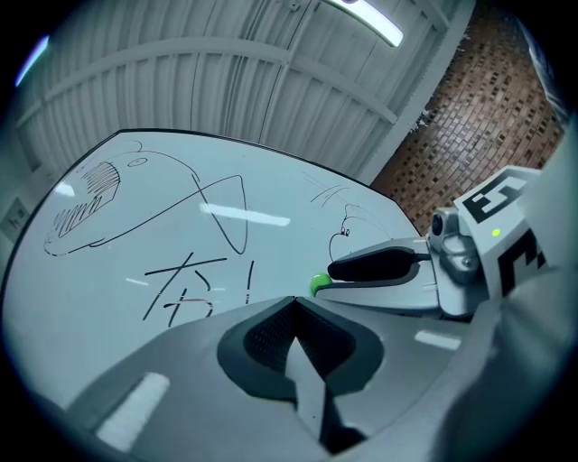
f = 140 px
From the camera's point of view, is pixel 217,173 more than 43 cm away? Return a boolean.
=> False
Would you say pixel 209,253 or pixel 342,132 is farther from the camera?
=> Pixel 342,132.
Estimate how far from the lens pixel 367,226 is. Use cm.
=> 30.3 cm.
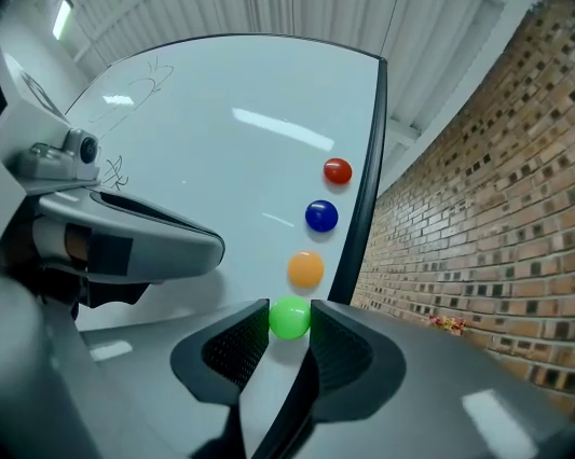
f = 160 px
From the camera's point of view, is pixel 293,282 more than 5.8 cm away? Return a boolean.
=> True
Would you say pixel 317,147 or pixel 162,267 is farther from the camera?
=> Pixel 317,147.
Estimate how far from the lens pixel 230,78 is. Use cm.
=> 19.7 cm.
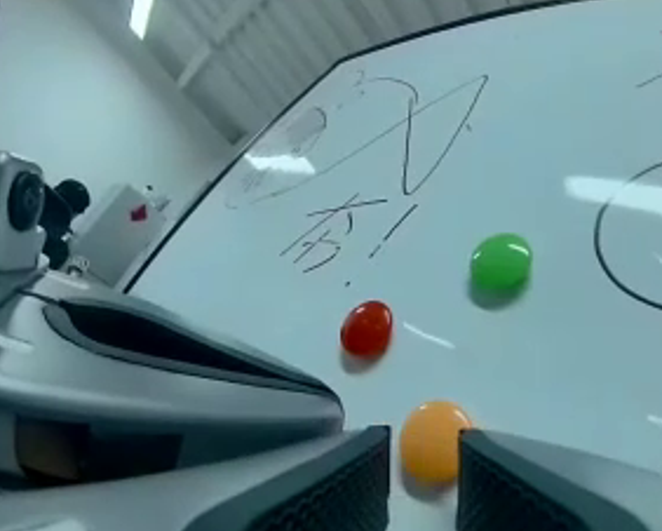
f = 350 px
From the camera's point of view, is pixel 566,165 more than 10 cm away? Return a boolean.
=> True
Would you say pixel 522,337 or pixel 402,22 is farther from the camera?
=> Pixel 402,22.
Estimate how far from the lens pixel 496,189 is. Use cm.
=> 18.1 cm.
